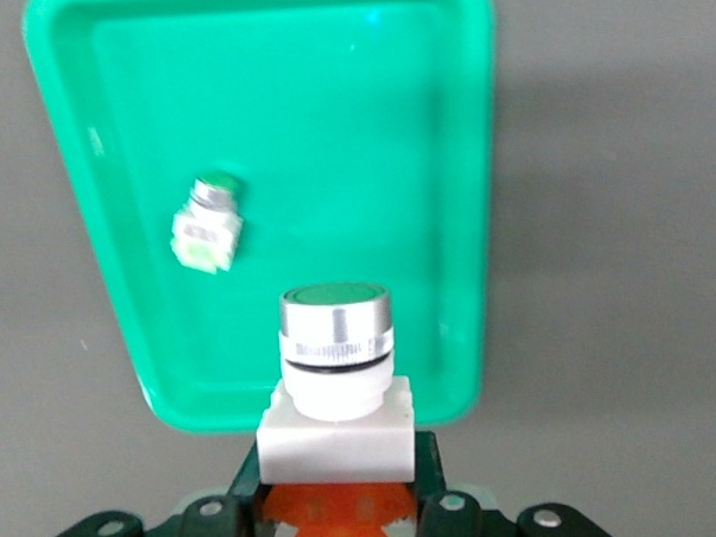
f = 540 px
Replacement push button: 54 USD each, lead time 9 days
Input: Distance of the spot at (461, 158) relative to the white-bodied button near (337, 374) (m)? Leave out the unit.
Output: 0.24
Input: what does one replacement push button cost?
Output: One replacement push button costs 54 USD.
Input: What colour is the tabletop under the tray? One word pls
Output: Grey
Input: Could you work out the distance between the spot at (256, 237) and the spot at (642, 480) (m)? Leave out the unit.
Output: 0.42
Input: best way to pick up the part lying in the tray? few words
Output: Grip the white body gently
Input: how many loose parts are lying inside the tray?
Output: There is one part lying in the tray.
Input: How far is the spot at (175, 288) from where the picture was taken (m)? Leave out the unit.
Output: 0.42
